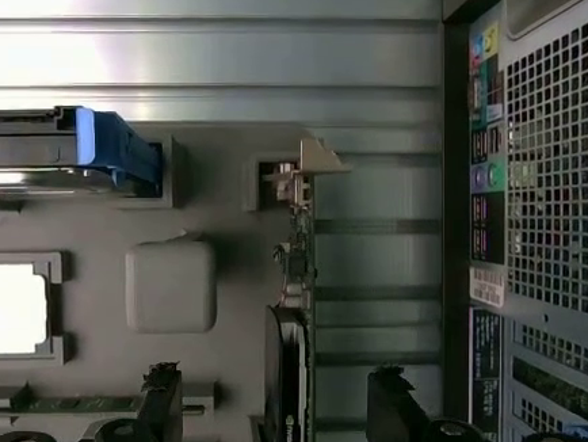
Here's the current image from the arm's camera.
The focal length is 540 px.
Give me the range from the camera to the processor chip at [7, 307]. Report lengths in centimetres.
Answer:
27.7 cm
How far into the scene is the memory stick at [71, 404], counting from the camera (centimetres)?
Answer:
28.4 cm
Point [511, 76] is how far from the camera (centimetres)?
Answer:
26.3 cm
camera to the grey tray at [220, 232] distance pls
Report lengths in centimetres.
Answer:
30.6 cm
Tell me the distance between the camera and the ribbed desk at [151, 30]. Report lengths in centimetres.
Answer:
30.5 cm
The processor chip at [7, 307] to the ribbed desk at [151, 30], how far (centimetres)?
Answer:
17.6 cm
